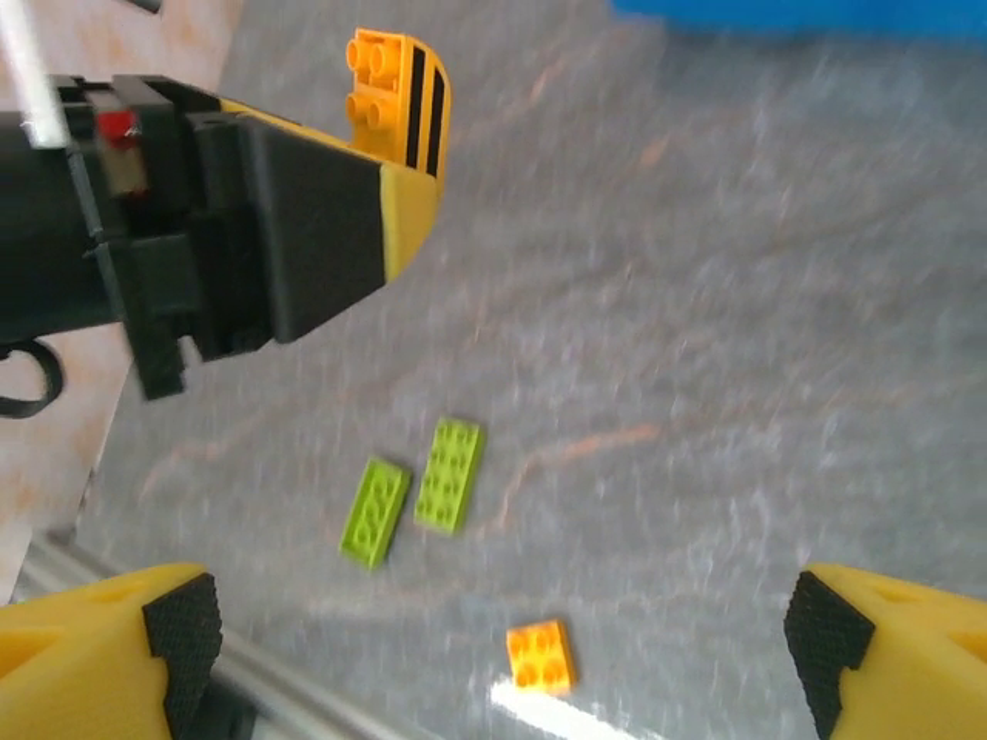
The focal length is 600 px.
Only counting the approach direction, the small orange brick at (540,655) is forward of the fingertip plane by 14.5 centimeters.
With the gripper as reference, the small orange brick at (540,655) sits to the right.
